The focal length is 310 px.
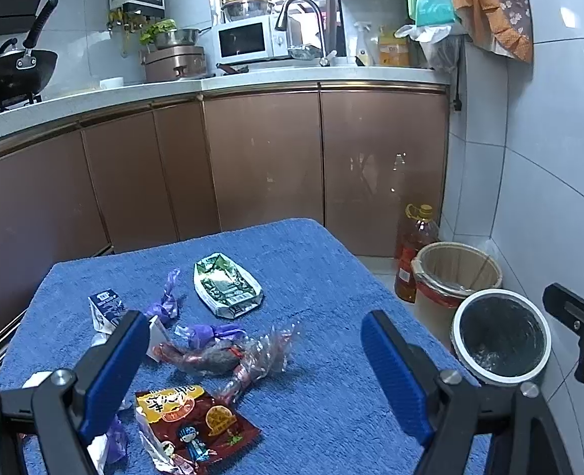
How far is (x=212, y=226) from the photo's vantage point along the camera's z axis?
125.0 centimetres

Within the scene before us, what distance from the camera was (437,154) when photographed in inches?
38.57

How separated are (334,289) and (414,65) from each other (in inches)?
51.89

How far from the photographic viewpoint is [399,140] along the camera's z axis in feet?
3.253

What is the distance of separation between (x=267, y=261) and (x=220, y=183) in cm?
77.6

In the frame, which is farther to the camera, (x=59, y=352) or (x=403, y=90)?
(x=403, y=90)

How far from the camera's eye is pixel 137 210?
2.590ft

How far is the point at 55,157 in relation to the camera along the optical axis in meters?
0.493

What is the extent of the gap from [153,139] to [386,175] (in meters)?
0.789

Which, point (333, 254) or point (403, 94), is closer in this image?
point (333, 254)

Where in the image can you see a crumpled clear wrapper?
(250, 354)

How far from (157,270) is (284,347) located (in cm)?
31.5

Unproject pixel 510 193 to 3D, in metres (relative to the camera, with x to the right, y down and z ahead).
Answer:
(0.651, -0.120, 0.740)

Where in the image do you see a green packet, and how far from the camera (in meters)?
(227,287), 0.445 meters

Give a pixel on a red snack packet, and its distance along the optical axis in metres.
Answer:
[196,430], 0.221 metres

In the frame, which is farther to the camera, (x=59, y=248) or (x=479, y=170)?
(x=479, y=170)

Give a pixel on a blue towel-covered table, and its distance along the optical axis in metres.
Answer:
[310, 272], 0.493 metres

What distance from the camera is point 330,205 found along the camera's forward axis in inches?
45.73

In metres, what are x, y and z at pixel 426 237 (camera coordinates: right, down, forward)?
(0.476, 0.002, 1.024)

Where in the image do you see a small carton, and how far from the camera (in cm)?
[105, 302], 35.3 cm

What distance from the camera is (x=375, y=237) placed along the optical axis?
1.185 m

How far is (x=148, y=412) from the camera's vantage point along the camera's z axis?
21.8 centimetres
